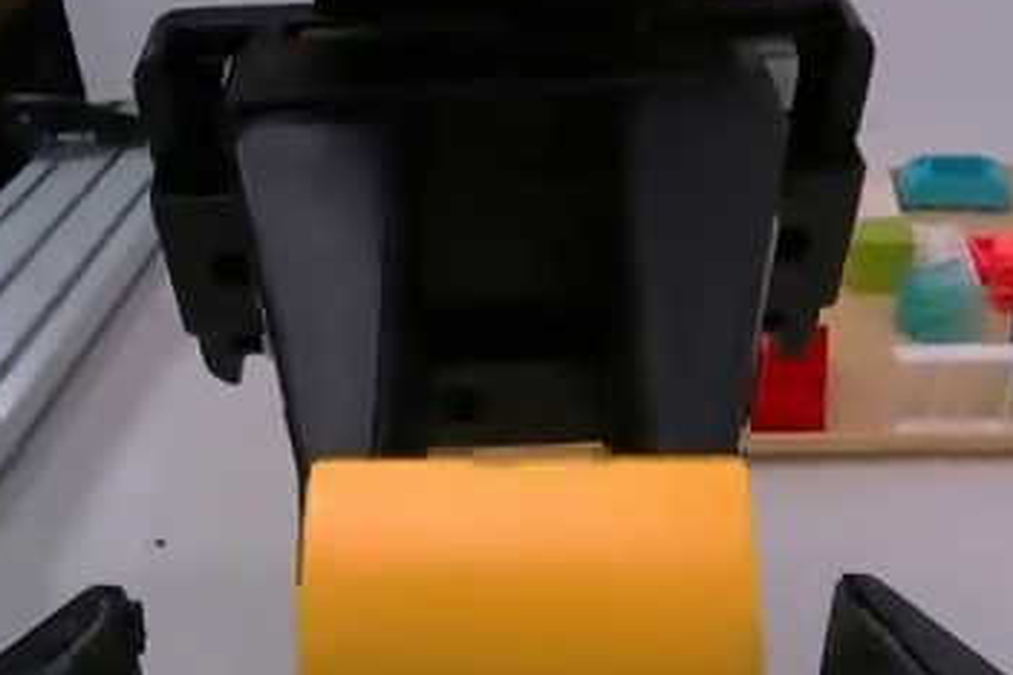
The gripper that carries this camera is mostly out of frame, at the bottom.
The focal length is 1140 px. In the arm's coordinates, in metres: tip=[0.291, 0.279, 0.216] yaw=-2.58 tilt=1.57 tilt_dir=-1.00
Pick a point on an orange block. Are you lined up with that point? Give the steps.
Orange block: at (535, 595)
Where the gripper would land if lowered vertically: (485, 644)
Error right in the picture ≈ 0.005 m
Error up in the picture ≈ -0.013 m, ignoring height (the point only appears above the landing spot because of the viewpoint)
Picture right, in the arm's axes = (cos(yaw), sin(yaw)) = (cos(-2.58), sin(-2.58)) = (-0.846, -0.533)
Picture up, in the arm's axes = (-sin(yaw), cos(yaw)) = (0.533, -0.846)
Move = error right × picture right + error up × picture up = 0.005 × (-0.846, -0.533) + (-0.013) × (0.533, -0.846) = (-0.011, 0.008) m
Target = tip + move = (0.291, 0.279) + (-0.011, 0.008) = (0.280, 0.287) m
Distance to move = √((-0.011)² + 0.008²) = 0.014 m
Lined up (within 0.02 m)? 0.014 < 0.02, so yes
